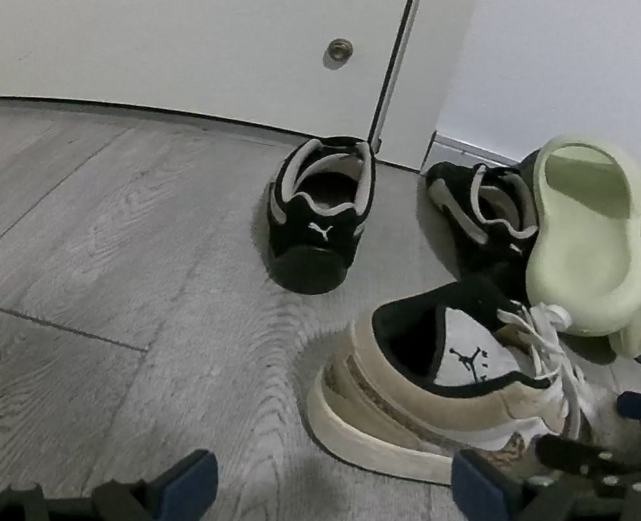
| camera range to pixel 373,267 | 442 mm |
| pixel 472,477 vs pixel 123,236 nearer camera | pixel 472,477 |
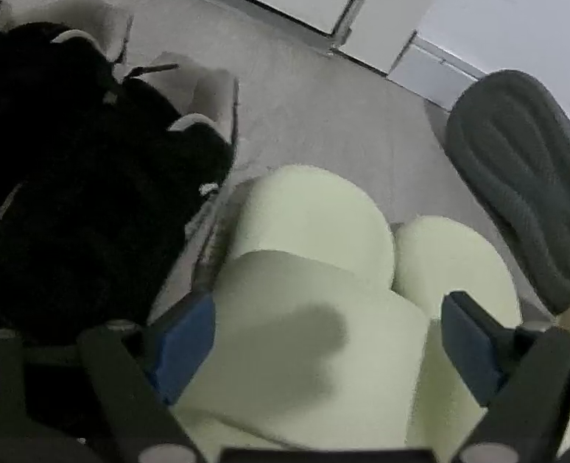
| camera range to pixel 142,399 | 77 mm |
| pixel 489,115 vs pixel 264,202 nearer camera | pixel 264,202 |
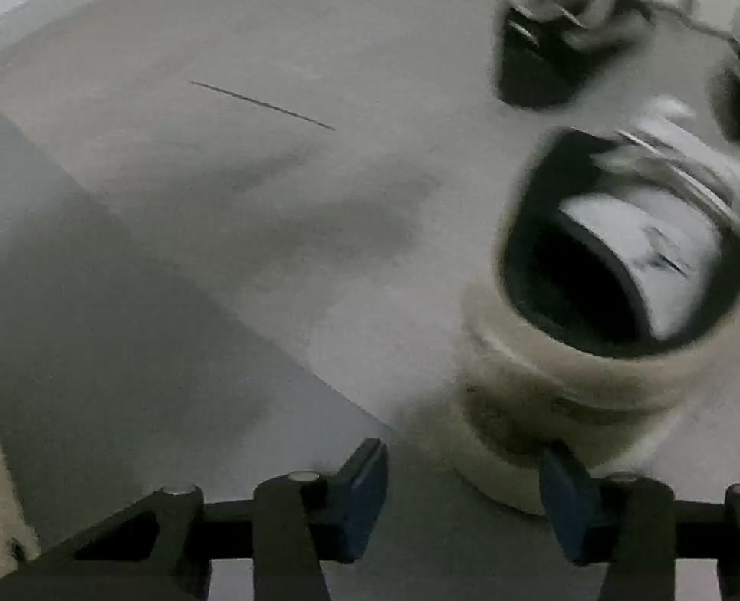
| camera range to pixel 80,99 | 536 mm |
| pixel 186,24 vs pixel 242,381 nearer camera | pixel 242,381 |
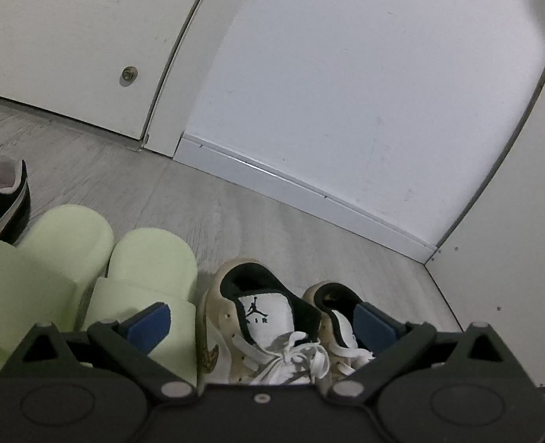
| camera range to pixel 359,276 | 542 mm |
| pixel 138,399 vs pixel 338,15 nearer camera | pixel 138,399 |
